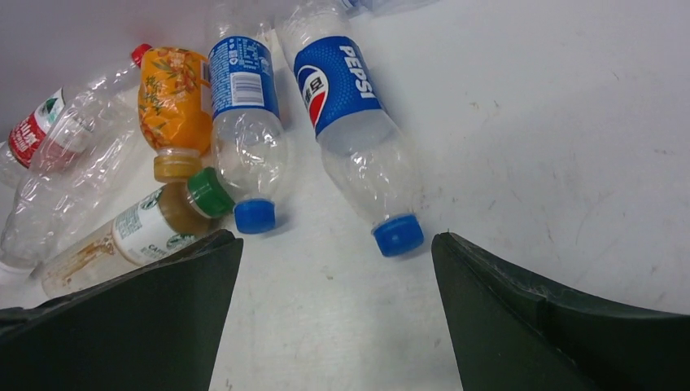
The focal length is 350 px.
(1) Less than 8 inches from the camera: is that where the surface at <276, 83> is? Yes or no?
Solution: no
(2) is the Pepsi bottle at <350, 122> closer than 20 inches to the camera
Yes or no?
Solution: yes
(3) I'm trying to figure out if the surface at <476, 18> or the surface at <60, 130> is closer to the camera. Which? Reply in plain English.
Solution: For the surface at <476, 18> versus the surface at <60, 130>, closer to the camera is the surface at <476, 18>.
